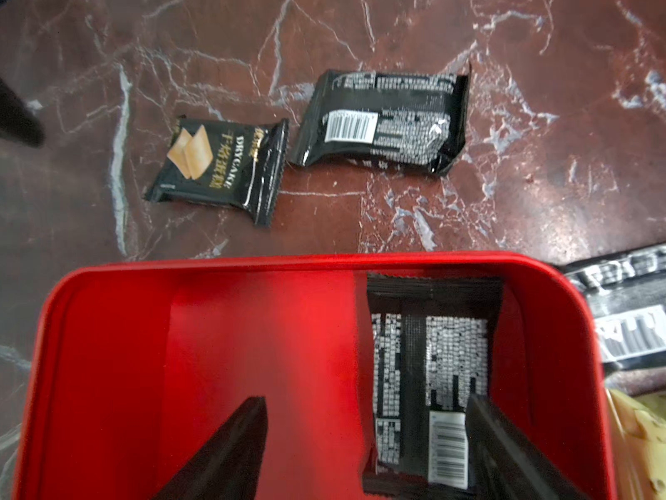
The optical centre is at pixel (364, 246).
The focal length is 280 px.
x, y, z in m of the black packet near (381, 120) relative to the camera (x right, y forward, z up)?
(0.008, 0.136, 0.058)
